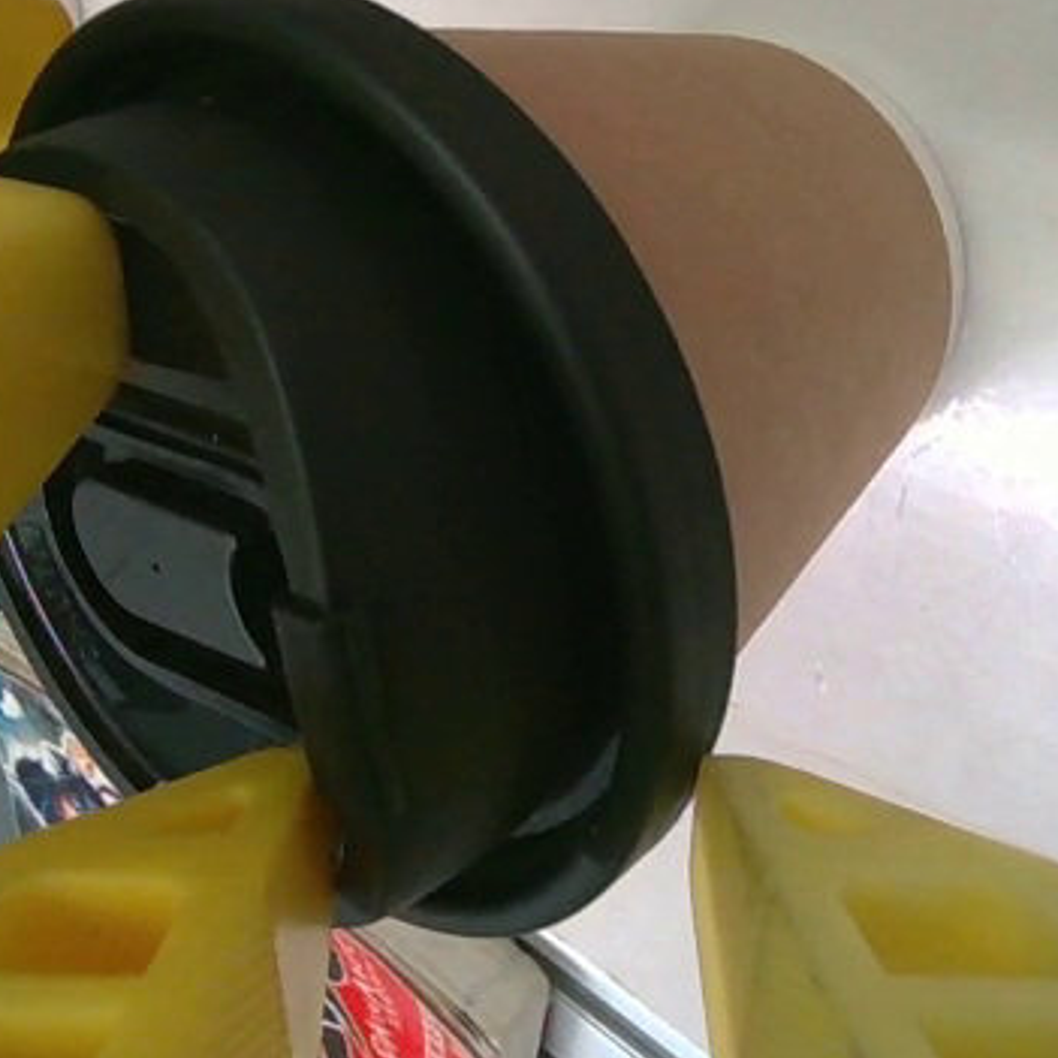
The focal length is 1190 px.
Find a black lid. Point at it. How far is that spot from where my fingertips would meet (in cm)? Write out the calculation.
Where the fingertips would meet: at (520, 809), depth ≈ 9.4 cm
Black lid: at (393, 504), depth ≈ 7.6 cm
Forward = object depth - fingertip depth = 7.6 - 9.4 = -1.8 cm
Right of the fingertips ≈ -0.8 cm
Down from the fingertips ≈ -2.6 cm
Distance = sqrt(forward^2 + right^2 + down^2) = sqrt((-1.8)^2 + (-0.8)^2 + (-2.6)^2) = 3.3 cm
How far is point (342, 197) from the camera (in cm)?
8.1
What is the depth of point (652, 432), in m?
0.079
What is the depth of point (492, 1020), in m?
0.255
